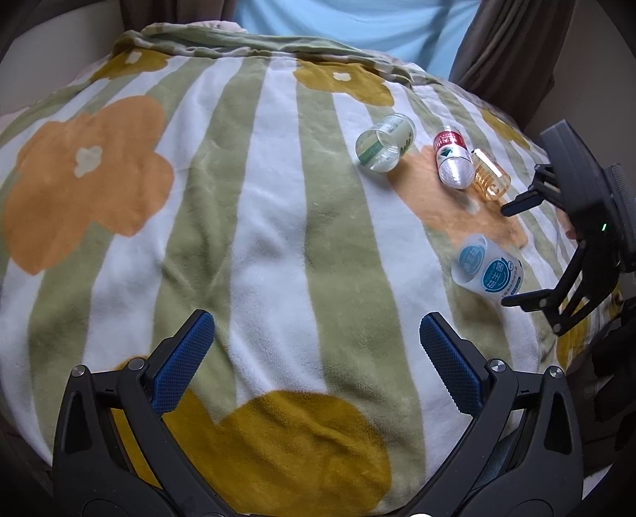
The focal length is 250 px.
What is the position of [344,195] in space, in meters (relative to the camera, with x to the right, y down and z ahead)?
(0.029, -0.055, 0.276)

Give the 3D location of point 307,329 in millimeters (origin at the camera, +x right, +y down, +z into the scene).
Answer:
(-8, 66, 181)

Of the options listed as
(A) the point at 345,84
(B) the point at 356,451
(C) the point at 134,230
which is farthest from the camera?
(A) the point at 345,84

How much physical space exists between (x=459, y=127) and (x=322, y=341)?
1.960 ft

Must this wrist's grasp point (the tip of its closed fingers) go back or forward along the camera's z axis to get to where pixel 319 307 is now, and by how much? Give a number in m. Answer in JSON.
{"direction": "forward", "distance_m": 0.065}

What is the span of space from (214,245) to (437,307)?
220 millimetres

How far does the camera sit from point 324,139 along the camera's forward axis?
339 mm

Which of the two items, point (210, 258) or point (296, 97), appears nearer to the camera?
point (210, 258)

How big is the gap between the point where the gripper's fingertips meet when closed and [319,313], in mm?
65

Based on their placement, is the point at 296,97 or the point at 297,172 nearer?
the point at 297,172

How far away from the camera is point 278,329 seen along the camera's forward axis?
176 mm

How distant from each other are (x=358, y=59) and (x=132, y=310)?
0.723 meters

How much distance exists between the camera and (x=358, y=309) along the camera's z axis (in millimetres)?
201

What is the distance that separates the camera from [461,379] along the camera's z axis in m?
0.067

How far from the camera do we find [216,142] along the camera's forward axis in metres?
0.289

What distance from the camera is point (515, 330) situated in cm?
21.7

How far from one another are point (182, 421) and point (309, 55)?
29.87 inches

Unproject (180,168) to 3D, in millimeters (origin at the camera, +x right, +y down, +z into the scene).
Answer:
(-166, -91, 250)

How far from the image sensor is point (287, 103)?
0.371 metres

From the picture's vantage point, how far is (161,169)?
0.797ft

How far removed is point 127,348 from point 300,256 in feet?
0.564

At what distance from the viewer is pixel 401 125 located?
11.98 inches

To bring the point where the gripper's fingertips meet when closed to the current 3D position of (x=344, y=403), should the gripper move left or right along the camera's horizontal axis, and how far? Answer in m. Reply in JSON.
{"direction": "right", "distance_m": 0.019}

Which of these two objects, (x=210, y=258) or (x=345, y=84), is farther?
(x=345, y=84)

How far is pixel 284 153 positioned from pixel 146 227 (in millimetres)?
190

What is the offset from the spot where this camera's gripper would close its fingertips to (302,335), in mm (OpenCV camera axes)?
(-12, 35, 47)

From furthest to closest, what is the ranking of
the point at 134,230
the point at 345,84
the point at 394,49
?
the point at 394,49
the point at 345,84
the point at 134,230
